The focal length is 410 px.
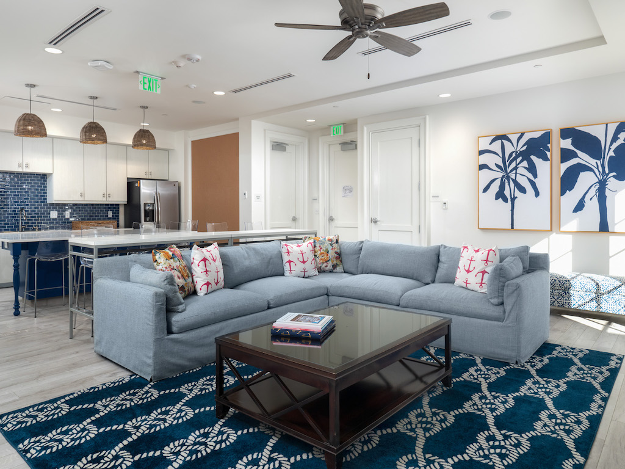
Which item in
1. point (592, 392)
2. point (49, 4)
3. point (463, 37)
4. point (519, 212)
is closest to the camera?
point (592, 392)

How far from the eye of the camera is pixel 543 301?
11.2 ft

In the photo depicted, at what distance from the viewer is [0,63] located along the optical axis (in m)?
4.35

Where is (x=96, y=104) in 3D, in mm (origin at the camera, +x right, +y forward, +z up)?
(-3136, 6016, 1894)

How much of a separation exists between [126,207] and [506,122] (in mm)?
6601

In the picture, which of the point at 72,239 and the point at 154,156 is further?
the point at 154,156

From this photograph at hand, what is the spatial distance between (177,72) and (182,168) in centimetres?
383

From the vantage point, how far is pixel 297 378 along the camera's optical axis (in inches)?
73.4

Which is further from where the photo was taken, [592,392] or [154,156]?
[154,156]

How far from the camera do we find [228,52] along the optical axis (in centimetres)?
409

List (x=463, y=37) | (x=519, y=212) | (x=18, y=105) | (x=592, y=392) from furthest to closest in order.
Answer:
(x=18, y=105)
(x=519, y=212)
(x=463, y=37)
(x=592, y=392)

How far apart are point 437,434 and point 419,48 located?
2.68 m

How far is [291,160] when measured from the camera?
7473 mm

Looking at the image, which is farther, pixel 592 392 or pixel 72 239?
pixel 72 239

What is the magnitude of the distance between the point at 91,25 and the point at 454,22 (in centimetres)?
304

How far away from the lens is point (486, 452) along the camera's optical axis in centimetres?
190

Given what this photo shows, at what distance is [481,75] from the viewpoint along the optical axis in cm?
451

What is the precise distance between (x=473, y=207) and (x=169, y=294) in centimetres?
416

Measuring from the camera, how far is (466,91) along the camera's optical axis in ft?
16.8

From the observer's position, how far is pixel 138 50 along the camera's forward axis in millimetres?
4023

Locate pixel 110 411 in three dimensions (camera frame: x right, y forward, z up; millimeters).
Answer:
(-1117, 2291, -981)

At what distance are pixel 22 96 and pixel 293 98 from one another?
364 cm

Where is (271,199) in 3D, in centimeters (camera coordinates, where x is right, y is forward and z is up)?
(-71, 720, 60)
